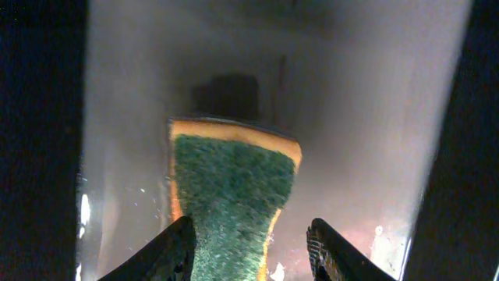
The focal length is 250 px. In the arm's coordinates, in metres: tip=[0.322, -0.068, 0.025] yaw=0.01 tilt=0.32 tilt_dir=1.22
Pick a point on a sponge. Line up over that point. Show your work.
Sponge: at (235, 161)
Where the gripper would land: (249, 227)
Error right in the picture ≈ -0.006 m
Error up in the picture ≈ 0.027 m
Picture right, in the arm's axes = (cos(yaw), sin(yaw)) = (cos(0.01), sin(0.01)) = (1.000, 0.010)
Picture up, in the arm's axes = (-sin(yaw), cos(yaw)) = (-0.010, 1.000)
Move = error right × picture right + error up × picture up = -0.006 × (1.000, 0.010) + 0.027 × (-0.010, 1.000) = (-0.006, 0.027) m
New position = tip + move = (0.322, -0.068) + (-0.006, 0.027) = (0.316, -0.041) m
Length of the move = √((-0.006)² + 0.027²) = 0.028 m
Lined up to begin with (within 0.02 m)? 0.028 ≥ 0.02, so no
